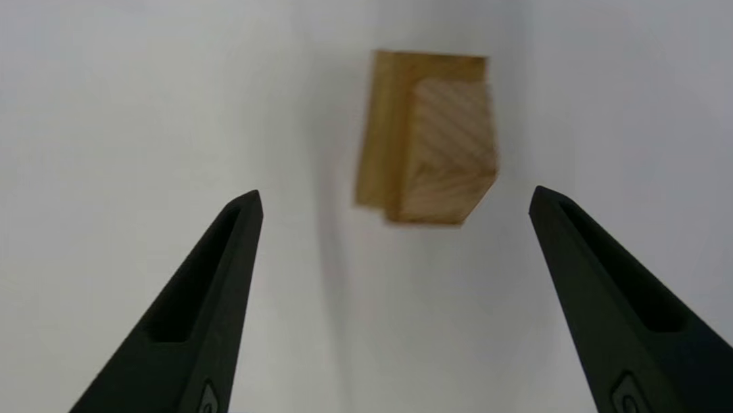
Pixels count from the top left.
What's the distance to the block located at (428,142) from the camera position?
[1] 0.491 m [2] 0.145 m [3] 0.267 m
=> 2
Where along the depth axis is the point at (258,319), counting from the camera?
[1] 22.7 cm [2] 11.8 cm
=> 1
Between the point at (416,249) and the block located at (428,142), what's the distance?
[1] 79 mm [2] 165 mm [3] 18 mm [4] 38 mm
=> 1
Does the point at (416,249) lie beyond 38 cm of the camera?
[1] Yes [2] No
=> 2
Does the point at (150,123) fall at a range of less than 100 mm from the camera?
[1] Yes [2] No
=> 2
